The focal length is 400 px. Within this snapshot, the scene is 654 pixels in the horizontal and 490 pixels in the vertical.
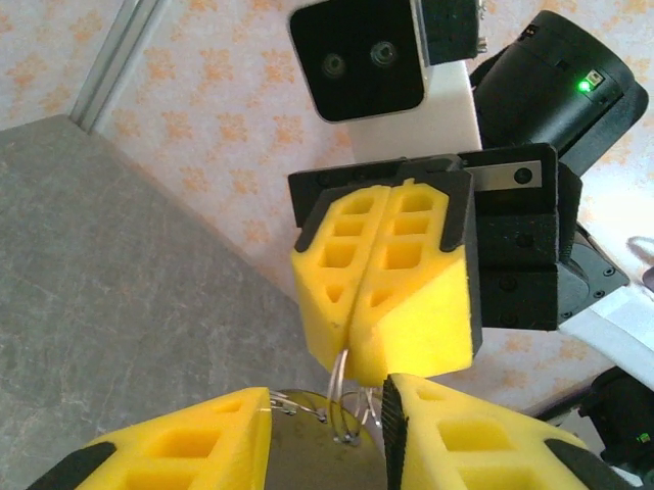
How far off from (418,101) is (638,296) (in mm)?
215

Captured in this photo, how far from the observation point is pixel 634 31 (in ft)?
1.619

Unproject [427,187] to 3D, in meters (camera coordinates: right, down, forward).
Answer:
(0.033, -0.019, 0.127)

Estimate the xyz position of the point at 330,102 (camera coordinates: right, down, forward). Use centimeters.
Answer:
(0.3, -5.3, 14.7)

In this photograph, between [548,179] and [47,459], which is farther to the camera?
[47,459]

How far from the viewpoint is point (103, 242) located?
1.761 feet

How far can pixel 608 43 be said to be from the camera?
50.4 cm

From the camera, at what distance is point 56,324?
0.431m

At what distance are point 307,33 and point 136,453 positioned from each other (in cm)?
12.8

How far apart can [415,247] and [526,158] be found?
69 millimetres

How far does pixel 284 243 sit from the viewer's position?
2.416 ft

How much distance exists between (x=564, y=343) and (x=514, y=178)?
715mm

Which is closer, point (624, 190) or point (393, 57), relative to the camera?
point (393, 57)

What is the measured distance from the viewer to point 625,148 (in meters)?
0.559

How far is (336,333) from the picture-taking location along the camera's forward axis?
95 mm

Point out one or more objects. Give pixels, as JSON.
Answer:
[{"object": "keyring", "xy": [336, 388]}]

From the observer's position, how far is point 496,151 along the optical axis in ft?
0.488

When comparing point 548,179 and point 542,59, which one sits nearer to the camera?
point 548,179
